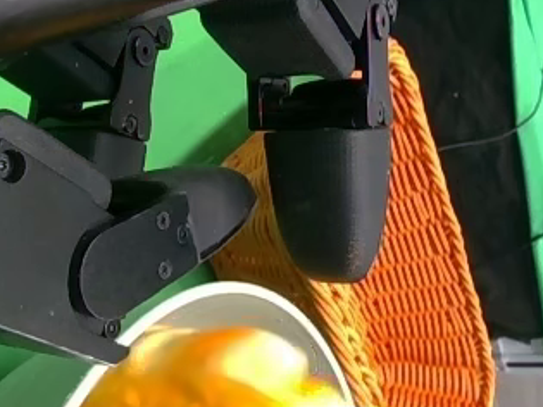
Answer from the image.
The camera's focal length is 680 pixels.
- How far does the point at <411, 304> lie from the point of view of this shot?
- About 20.2 inches
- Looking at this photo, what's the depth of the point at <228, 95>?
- About 15.4 inches
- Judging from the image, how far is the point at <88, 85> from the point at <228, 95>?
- About 10.7 inches
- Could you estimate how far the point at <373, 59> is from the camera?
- About 5.3 inches
